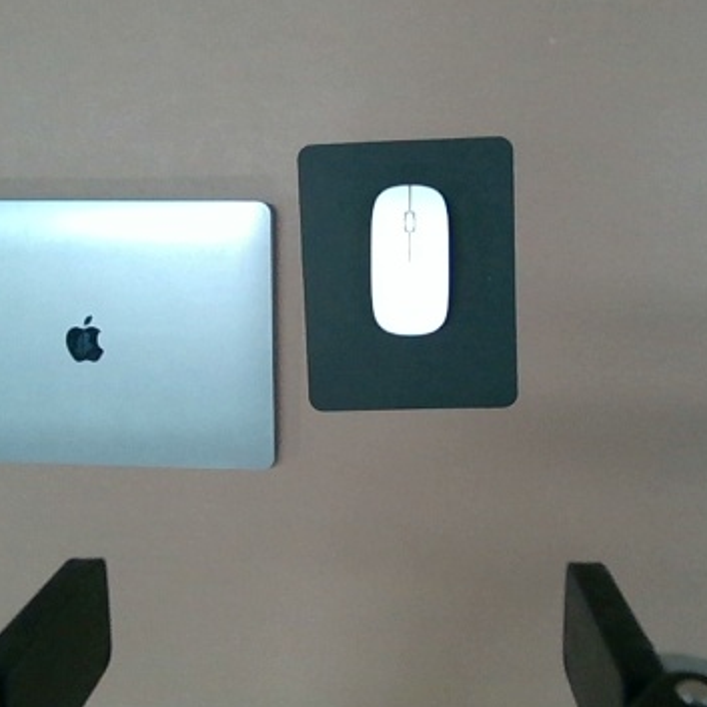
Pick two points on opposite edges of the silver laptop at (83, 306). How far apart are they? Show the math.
True size: about 21.1 cm
Edge pixels: (83, 201), (83, 463)
Size in pixels = 463 - 201 = 262 px
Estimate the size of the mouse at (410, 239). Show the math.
True size: about 11.3 cm
Edge pixels: (410, 185), (410, 335)
Size in pixels = 335 - 185 = 150 px
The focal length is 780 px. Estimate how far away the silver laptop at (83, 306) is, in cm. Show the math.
Distance from the camera = focal length * true size / size in pixels = 780 * 21.1 / 262 = 62.8 cm
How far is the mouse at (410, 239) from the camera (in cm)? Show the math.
Distance from the camera = focal length * true size / size in pixels = 780 * 11.3 / 150 = 58.8 cm
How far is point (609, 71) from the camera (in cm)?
57.9
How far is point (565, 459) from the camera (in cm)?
61.6
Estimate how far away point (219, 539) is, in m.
0.638
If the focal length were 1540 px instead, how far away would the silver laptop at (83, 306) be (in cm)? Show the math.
Distance from the camera = focal length * true size / size in pixels = 1540 * 21.1 / 262 = 124.0 cm
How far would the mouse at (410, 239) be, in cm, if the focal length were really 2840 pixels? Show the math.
Distance from the camera = focal length * true size / size in pixels = 2840 * 11.3 / 150 = 213.9 cm
